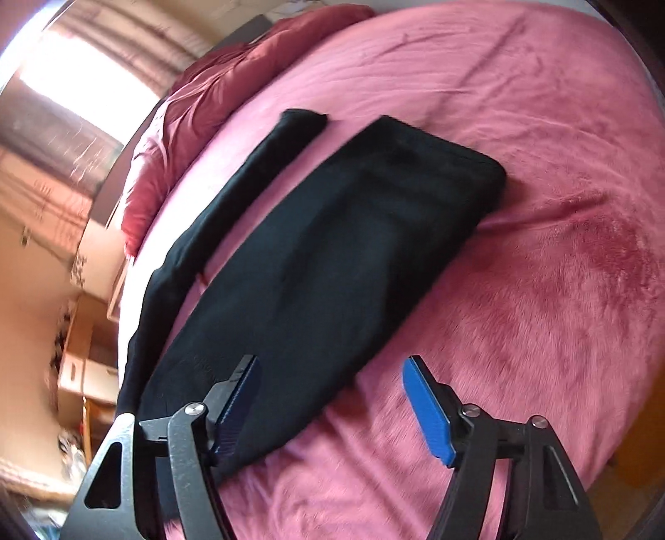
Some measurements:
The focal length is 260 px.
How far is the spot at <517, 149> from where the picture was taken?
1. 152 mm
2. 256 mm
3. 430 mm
1
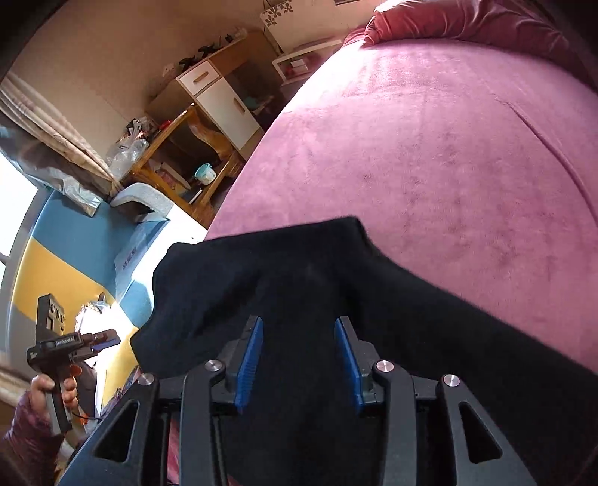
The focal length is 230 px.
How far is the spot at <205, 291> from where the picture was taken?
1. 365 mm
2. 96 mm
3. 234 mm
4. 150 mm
3
